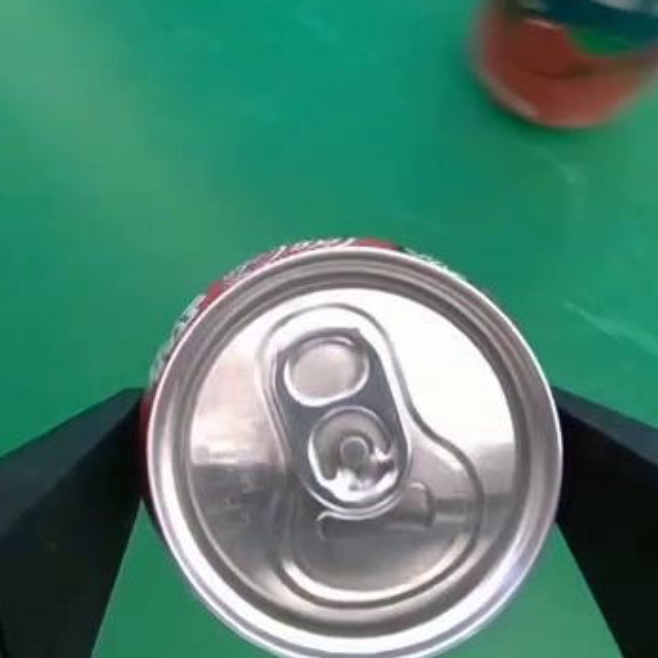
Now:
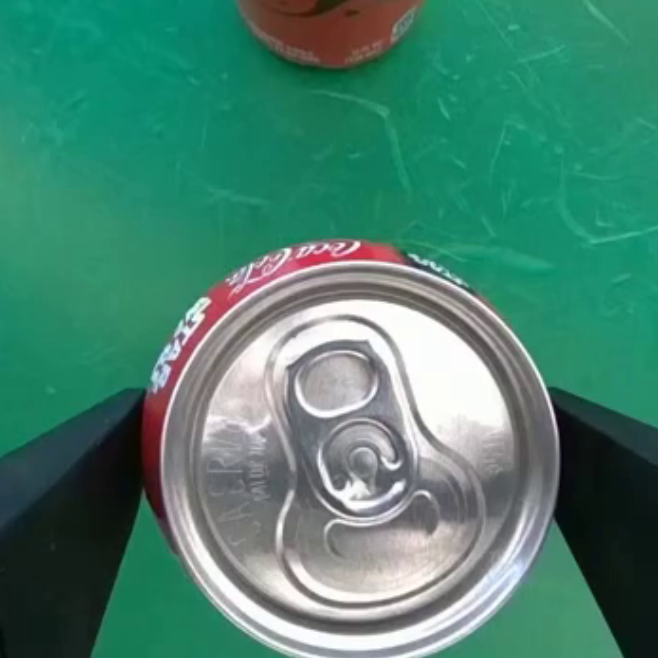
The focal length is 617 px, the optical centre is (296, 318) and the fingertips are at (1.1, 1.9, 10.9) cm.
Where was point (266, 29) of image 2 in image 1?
[500, 75]
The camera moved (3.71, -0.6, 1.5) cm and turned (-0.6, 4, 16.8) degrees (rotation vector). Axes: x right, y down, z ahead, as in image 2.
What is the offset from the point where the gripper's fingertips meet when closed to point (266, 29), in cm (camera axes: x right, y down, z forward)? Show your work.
Same point in image 1: (500, 75)
Lens distortion: small
With the camera's turn undone = (500, 75) rotated by (0.6, -4, -16.8) degrees = (376, 30)
Disparity in x = 376 − 266 = 110 px
Pixels from centre = 376 − 296 = 80 px
Depth = (focal length × move right − pixels from centre × move ahead) ÷ disparity = (617 × 3.71 − 80 × 1.5) ÷ 110 = (2289.07 − 120) ÷ 110 = 2169.07 ÷ 110 = 19.7 cm
Right of the camera = (x − centre x) × depth ÷ focal length = (266 − 296) × 19.7 ÷ 617 = -1.0 cm
Down from the camera = (y − centre y) × depth ÷ focal length = (29 − 318) × 19.7 ÷ 617 = -9.2 cm
From the fingertips = (right, down, depth) − fingertips = (-1.0, -9.2, 19.7) − (1.1, 1.9, 10.9) = (-2.1, -11.1, 8.8) cm
Between the fingers? no
